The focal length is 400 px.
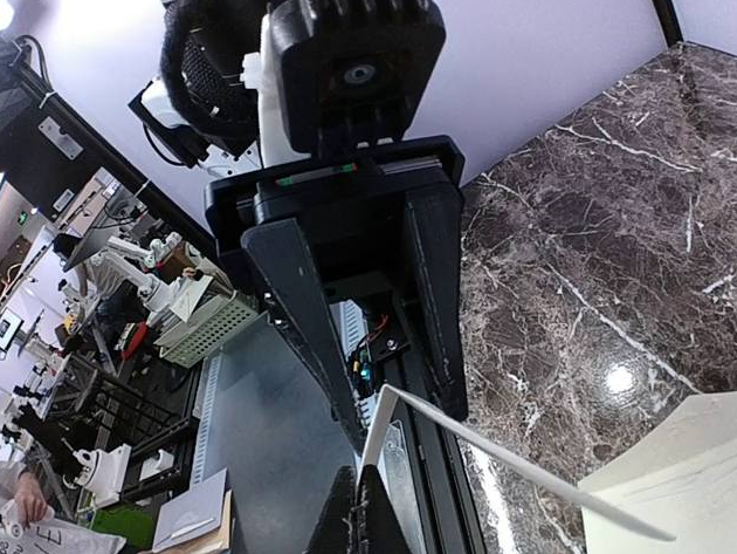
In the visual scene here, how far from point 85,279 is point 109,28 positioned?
9.757 ft

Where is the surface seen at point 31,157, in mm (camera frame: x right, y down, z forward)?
(-680, -243, 584)

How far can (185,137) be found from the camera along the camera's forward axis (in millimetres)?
416

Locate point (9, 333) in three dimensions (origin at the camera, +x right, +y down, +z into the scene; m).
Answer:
(-2.788, 0.440, 2.226)

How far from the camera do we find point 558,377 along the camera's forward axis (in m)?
0.362

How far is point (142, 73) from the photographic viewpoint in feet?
1.714

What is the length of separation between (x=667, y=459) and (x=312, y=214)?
13.13 inches

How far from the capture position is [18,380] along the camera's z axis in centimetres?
229.6

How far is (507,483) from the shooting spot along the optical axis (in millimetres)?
326

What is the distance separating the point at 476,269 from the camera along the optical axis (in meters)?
0.531

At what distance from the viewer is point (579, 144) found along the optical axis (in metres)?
0.545

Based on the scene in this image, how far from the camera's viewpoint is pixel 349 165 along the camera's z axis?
0.147 metres

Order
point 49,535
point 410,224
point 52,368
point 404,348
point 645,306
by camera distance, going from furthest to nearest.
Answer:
point 52,368 → point 49,535 → point 404,348 → point 645,306 → point 410,224

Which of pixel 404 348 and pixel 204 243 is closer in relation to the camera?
pixel 404 348

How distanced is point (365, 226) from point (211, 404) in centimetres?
71.4

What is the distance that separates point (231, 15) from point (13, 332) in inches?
137.17

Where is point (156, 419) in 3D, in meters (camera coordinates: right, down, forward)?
(-1.495, 1.012, 2.439)

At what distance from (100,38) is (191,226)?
0.385 meters

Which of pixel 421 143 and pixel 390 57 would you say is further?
pixel 421 143

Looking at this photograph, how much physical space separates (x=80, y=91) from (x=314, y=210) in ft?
2.206

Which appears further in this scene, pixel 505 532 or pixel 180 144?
pixel 180 144

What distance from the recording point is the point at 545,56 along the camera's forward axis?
578mm

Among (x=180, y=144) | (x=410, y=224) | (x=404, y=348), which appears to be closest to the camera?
(x=410, y=224)
